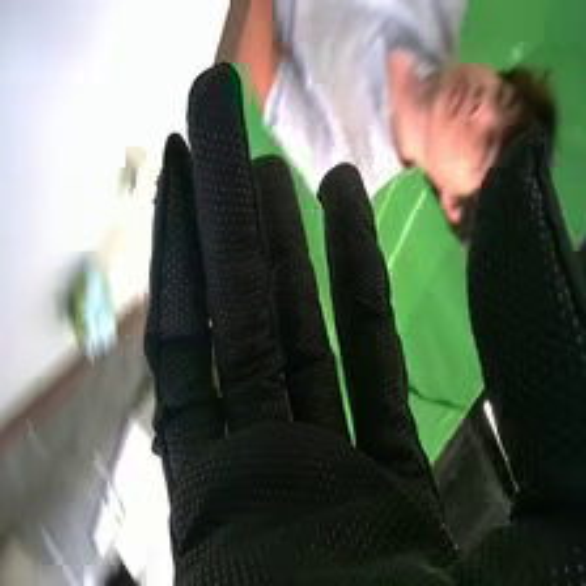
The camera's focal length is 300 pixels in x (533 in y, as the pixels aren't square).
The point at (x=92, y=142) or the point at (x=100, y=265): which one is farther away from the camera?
point at (x=100, y=265)
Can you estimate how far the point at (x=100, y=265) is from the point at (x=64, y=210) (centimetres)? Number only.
6.7
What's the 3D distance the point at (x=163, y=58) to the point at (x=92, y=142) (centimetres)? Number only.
7.3
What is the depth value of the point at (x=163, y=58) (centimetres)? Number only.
25.4
